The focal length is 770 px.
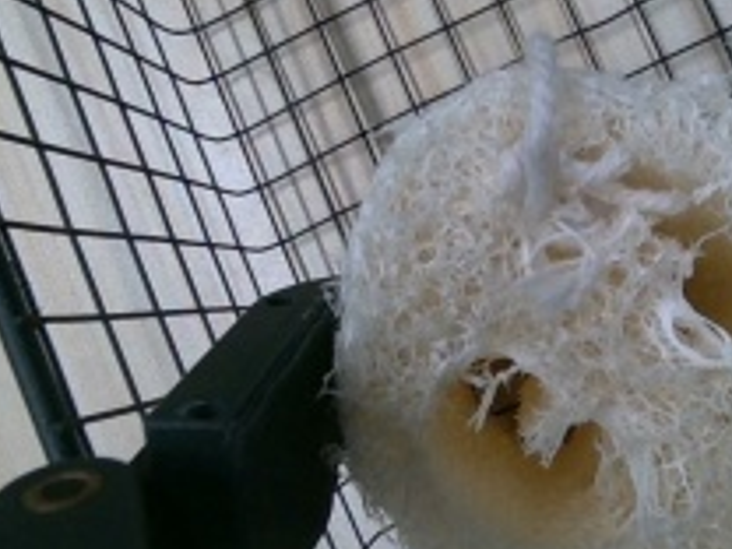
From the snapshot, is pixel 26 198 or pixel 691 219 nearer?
pixel 691 219

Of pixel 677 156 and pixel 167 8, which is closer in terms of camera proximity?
pixel 677 156

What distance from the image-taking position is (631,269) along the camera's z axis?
6.4 cm

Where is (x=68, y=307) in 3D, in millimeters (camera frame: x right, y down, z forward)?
(-66, 8, 191)

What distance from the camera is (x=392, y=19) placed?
16.9 cm

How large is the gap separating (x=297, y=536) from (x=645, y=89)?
55mm

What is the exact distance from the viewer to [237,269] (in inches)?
7.05

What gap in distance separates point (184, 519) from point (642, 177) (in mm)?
49

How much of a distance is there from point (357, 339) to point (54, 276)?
0.141 m

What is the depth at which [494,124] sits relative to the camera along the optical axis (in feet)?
0.209

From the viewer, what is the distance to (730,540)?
66mm

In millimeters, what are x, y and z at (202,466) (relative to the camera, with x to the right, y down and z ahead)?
(-13, 16, 68)

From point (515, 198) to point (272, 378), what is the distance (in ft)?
0.095

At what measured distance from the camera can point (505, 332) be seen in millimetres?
67

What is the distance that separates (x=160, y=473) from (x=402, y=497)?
0.070 ft

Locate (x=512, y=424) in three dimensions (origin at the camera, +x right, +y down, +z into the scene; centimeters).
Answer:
(1.4, 1.4, 7.2)

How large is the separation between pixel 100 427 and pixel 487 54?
121 millimetres

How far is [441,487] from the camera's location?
7.1 cm

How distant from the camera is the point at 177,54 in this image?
184 millimetres

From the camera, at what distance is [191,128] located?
0.594 ft
